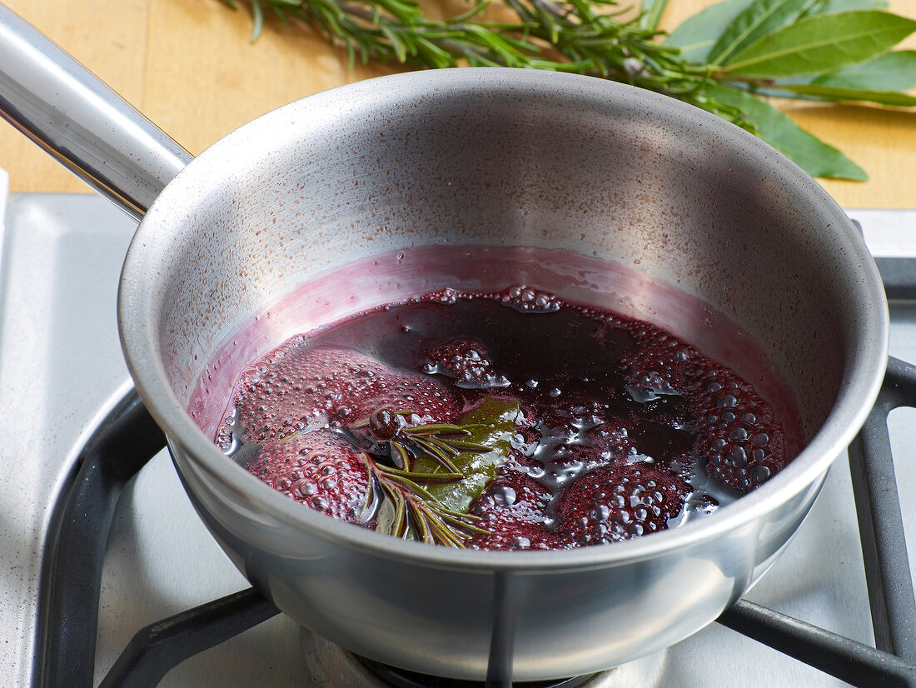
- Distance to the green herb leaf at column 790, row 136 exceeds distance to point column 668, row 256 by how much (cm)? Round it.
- around 11 cm
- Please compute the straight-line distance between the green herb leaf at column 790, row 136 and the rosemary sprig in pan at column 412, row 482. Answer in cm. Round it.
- around 22 cm
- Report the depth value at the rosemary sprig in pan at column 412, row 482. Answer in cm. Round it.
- around 32 cm
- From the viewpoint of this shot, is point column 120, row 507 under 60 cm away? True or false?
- true
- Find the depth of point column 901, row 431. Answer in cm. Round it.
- around 37 cm
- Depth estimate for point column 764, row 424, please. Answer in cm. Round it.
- around 34 cm
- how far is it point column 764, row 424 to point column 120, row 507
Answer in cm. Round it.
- around 15 cm
